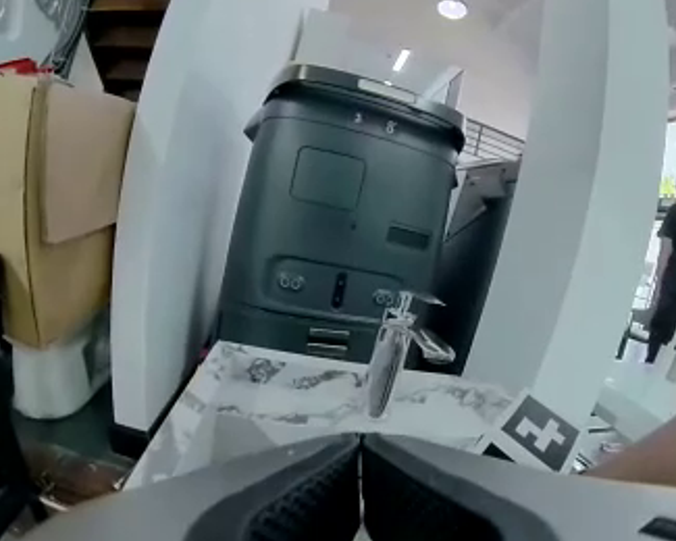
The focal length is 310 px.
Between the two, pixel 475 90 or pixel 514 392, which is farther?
pixel 475 90

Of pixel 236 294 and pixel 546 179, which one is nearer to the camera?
pixel 546 179

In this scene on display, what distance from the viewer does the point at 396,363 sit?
0.373 meters

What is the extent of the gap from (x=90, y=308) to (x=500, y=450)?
77.7 cm

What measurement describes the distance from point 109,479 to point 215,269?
75.4 cm

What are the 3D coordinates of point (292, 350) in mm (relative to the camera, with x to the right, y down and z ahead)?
(-112, 193, 743)

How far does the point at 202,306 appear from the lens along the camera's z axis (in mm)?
1053

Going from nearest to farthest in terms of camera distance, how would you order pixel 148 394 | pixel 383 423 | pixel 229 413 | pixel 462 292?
pixel 229 413 → pixel 383 423 → pixel 148 394 → pixel 462 292

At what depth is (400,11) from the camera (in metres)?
4.168

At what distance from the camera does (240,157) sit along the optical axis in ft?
3.759

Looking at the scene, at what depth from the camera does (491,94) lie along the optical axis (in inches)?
177.16

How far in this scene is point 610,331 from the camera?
0.484 meters

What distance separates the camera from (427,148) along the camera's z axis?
72.9cm

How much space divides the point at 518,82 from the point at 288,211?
579.1cm

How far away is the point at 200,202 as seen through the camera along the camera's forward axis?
85.2 centimetres

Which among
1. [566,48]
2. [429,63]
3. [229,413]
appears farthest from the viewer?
[429,63]

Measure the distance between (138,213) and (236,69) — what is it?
540 millimetres

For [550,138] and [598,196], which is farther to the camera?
[550,138]

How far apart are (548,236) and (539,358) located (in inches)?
9.30

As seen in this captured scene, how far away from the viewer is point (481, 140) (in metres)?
5.150

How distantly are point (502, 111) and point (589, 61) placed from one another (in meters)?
5.250

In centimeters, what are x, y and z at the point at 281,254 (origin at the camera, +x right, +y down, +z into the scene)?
(-12.9, -3.6, 71.7)

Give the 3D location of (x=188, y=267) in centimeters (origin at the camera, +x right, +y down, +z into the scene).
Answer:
(-42.2, -1.1, 84.8)
